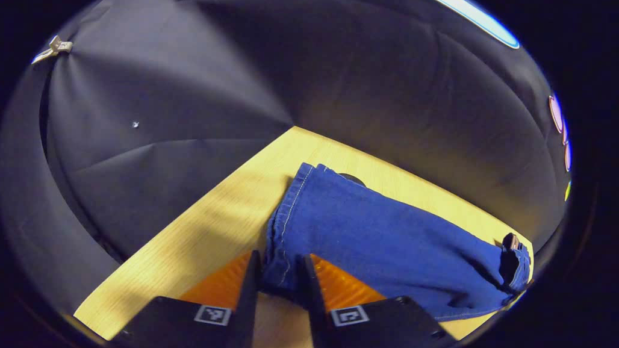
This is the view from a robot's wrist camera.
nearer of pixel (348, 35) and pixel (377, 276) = pixel (377, 276)
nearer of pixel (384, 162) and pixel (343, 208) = pixel (343, 208)
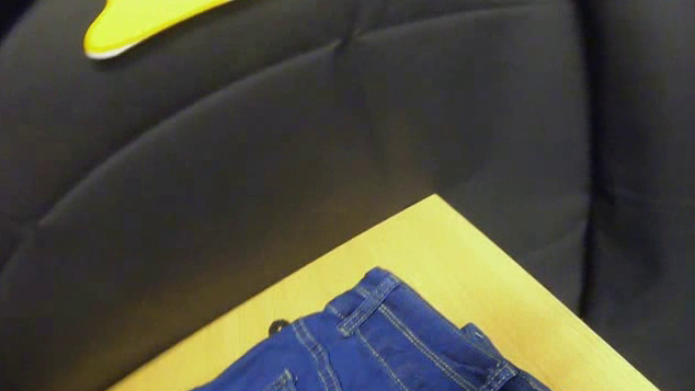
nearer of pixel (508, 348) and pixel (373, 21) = pixel (508, 348)
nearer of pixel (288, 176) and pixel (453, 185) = pixel (288, 176)
